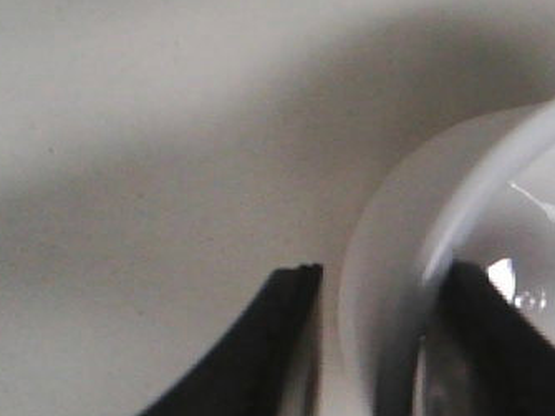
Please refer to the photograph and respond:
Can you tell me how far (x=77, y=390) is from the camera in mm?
177

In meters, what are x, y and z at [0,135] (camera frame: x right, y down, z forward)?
(-0.056, -0.015, 0.175)

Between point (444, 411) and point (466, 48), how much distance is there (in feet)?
0.341

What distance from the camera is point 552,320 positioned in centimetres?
17.5

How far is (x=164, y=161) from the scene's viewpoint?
0.586 ft

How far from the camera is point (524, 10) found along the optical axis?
18.7 cm

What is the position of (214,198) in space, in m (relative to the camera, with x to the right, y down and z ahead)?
(-0.014, -0.002, 0.180)

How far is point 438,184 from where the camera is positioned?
0.547 ft

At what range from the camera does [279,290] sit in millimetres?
110

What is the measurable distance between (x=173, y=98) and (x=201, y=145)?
0.012 metres

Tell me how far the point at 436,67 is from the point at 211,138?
54 mm

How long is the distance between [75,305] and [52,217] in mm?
19

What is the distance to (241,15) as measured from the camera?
180 millimetres

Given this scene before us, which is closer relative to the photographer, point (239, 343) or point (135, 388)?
point (239, 343)

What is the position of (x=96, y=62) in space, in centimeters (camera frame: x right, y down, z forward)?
(-3.8, -3.1, 17.7)

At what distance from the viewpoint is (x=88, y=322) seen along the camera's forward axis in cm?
17.7

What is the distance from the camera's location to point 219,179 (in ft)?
0.590

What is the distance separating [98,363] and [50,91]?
57 mm

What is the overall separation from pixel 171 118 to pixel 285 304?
8.3 cm

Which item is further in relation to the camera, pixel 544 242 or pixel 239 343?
pixel 544 242
